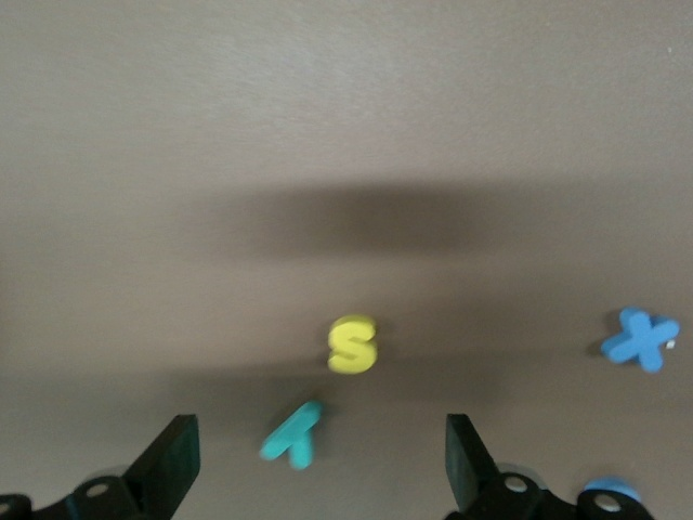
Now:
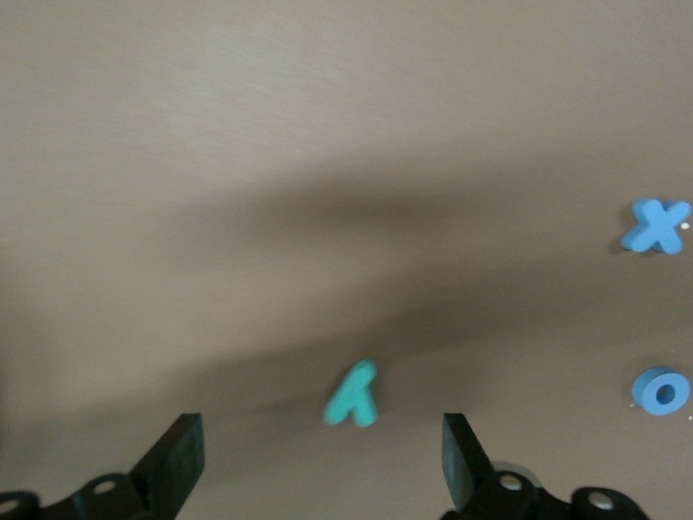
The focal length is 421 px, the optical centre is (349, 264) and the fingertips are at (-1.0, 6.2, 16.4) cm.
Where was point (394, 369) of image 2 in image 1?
[340, 418]
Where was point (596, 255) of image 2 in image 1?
[572, 352]
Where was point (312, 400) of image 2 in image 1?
[252, 430]
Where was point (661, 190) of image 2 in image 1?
[653, 303]
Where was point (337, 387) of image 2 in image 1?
[280, 423]
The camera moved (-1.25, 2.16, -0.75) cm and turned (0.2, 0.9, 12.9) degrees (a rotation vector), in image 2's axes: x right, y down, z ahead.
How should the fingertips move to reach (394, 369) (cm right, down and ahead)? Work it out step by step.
Match in image 1: (340, 418)
Lens distortion: small
Corrected for the turn = (340, 418) rotated by (-0.2, -0.9, -12.9) degrees = (368, 418)
Parallax in y = 418 - 369 = 49 px
Pixels from centre = 418 - 264 = 154 px
Depth = (focal length * move down - pixels from centre * move ahead) / parallax = (421 * 2.16 - 154 * (-0.75)) / 49 = (909.36 - (-115.5)) / 49 = 1024.86 / 49 = 20.9 cm
Right of the camera = (x - centre x) * depth / focal length = (394 - 349) * 20.9 / 421 = 2.2 cm
Down from the camera = (y - centre y) * depth / focal length = (369 - 264) * 20.9 / 421 = 5.2 cm
Offset = (right, down, depth) - fingertips = (2.2, 5.2, 20.9) - (-1.0, 6.2, 16.4) = (3.2, -1.0, 4.5) cm
Between the fingers? no
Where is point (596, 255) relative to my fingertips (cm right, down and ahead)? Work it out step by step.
Match in image 1: (572, 352)
Lens distortion: small
Corrected for the turn = (572, 352) rotated by (-0.2, -0.9, -12.9) degrees = (578, 302)
Parallax in y = 302 - 255 = 47 px
Pixels from centre = 302 - 264 = 38 px
Depth = (focal length * move down - pixels from centre * move ahead) / parallax = (421 * 2.16 - 38 * (-0.75)) / 47 = (909.36 - (-28.5)) / 47 = 937.86 / 47 = 20.0 cm
Right of the camera = (x - centre x) * depth / focal length = (596 - 349) * 20.0 / 421 = 11.7 cm
Down from the camera = (y - centre y) * depth / focal length = (255 - 264) * 20.0 / 421 = -0.4 cm
Offset = (right, down, depth) - fingertips = (11.7, -0.4, 20.0) - (-1.0, 6.2, 16.4) = (12.7, -6.6, 3.6) cm
Between the fingers? no
